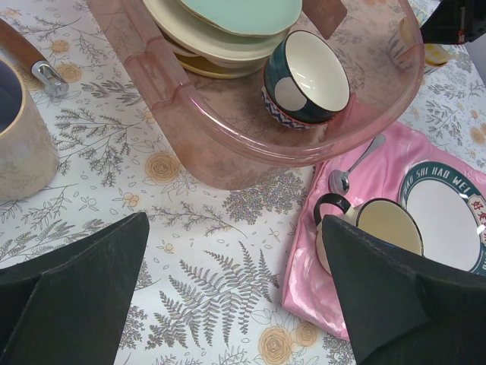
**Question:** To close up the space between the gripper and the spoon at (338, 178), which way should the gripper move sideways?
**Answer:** right

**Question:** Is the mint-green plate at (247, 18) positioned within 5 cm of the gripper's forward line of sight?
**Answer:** yes

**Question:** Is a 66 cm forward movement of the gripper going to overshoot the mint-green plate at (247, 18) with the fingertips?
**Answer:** yes

